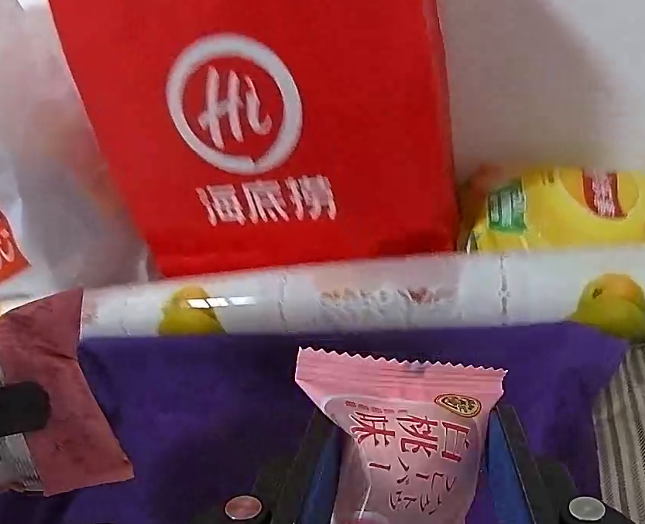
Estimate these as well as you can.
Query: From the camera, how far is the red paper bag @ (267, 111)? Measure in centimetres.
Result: 26 centimetres
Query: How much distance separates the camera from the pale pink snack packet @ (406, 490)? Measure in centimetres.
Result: 9 centimetres
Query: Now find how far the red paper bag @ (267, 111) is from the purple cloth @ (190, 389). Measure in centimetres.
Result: 17 centimetres
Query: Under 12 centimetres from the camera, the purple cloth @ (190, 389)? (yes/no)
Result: no
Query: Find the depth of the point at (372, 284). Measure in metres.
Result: 0.26 metres
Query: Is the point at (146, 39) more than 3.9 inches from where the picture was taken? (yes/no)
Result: yes
